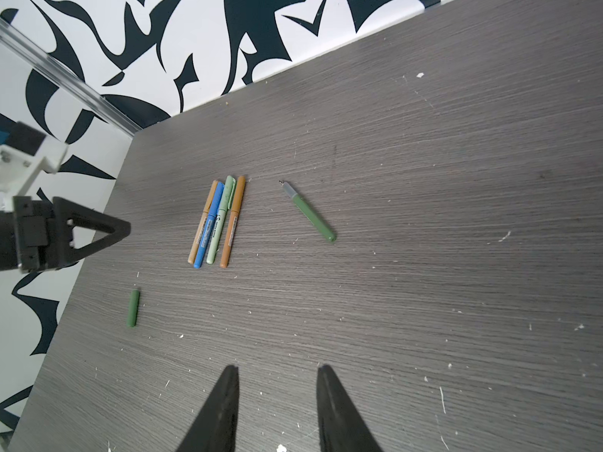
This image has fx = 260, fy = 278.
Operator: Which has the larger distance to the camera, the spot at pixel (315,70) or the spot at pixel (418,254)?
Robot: The spot at pixel (315,70) is deeper.
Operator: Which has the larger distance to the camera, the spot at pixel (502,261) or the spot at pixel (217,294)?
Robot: The spot at pixel (217,294) is deeper.
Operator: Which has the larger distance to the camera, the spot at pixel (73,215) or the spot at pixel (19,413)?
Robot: The spot at pixel (19,413) is deeper.
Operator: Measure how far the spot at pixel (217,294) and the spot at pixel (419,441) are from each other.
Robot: My estimate is 266 mm.
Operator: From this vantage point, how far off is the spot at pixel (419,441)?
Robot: Somewhere near 210 mm.
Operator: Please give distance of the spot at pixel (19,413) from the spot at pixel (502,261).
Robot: Somewhere around 910 mm.
